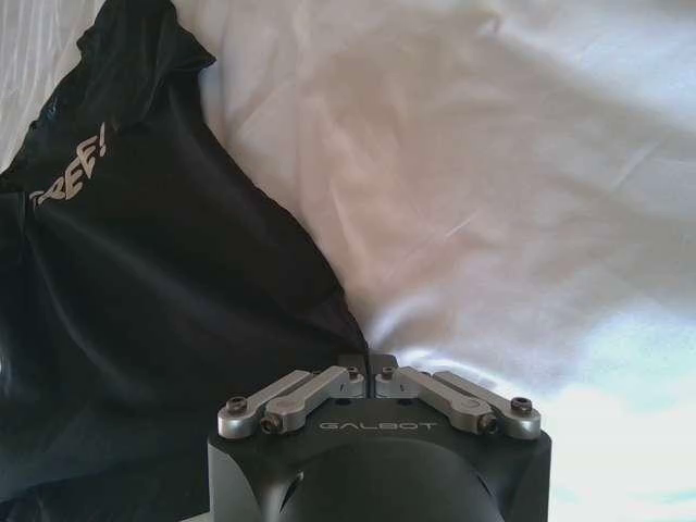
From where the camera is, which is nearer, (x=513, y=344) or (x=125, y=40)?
(x=513, y=344)

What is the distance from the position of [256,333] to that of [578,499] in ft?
0.65

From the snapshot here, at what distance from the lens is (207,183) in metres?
0.36

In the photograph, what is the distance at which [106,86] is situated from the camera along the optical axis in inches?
20.24

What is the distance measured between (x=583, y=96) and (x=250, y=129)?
0.807ft

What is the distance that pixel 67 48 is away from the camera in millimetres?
658

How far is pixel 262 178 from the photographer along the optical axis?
332mm

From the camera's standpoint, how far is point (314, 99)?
0.31 m

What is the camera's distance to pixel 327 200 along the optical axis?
0.934ft

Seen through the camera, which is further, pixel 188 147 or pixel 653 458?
pixel 188 147

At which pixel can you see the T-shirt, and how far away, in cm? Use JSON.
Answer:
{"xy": [153, 283], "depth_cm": 35.2}

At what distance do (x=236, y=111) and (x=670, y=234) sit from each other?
0.32 m

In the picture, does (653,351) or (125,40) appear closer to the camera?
(653,351)

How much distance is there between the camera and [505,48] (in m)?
0.23

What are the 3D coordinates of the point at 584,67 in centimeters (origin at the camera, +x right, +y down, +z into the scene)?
(11.9, -9.7, 20.9)

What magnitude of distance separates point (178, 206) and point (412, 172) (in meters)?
0.22

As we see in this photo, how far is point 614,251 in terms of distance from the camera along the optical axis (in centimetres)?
18.5

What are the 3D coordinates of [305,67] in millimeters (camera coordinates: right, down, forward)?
(-30, -151, 327)
